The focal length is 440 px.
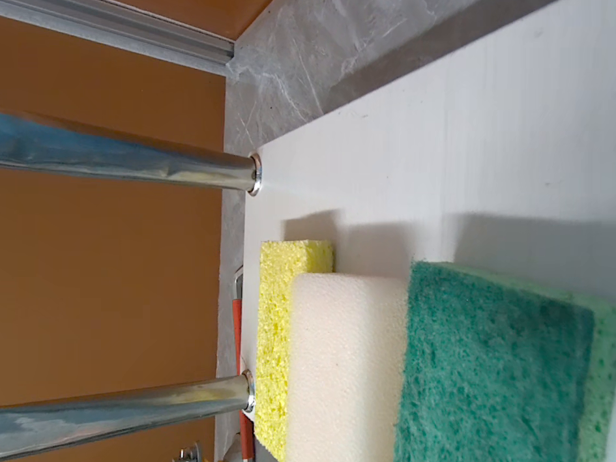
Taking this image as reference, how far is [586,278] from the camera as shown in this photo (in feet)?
0.364

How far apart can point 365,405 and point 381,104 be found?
0.132 meters

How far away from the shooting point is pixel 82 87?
0.704m

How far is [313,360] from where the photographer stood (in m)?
0.211

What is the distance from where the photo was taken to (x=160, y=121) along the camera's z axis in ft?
2.416

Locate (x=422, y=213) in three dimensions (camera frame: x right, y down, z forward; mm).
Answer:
(50, -7, 184)

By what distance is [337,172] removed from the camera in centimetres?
25.3

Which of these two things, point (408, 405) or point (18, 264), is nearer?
point (408, 405)

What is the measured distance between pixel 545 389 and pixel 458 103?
109mm

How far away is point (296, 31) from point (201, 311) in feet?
1.412

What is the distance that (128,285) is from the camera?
2.322 feet

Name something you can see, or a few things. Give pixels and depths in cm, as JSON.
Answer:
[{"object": "pinkish-beige sponge", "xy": [345, 387], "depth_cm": 18.5}, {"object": "dark green sponge", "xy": [485, 423], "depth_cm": 11.4}]

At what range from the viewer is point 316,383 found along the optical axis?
208 mm

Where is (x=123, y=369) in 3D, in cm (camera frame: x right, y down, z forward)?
(-25.0, 18.8, 70.7)

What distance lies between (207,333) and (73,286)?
181 mm

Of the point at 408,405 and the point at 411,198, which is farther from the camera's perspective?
the point at 411,198

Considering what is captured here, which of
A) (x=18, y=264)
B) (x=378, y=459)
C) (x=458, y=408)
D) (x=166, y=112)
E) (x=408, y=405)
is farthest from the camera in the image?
(x=166, y=112)

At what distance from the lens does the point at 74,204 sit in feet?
2.254
